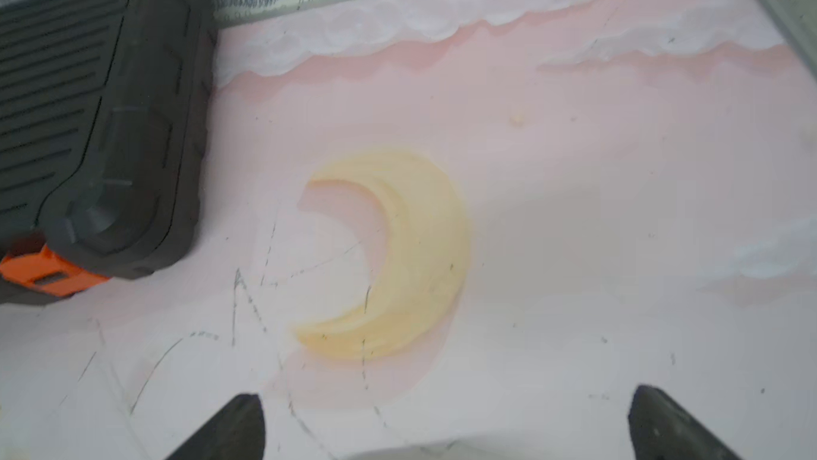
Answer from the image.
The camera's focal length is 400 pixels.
sideways move to the black case at 62,153 - 10.2 in left
forward gap from the fingertips along the gripper's axis to the black case at 62,153 - 7.3 in
the orange latch at 38,270 sideways distance from gripper - 10.3 in left
the orange latch at 38,270 forward separation from the gripper tips along the gripper's axis - 5.6 in
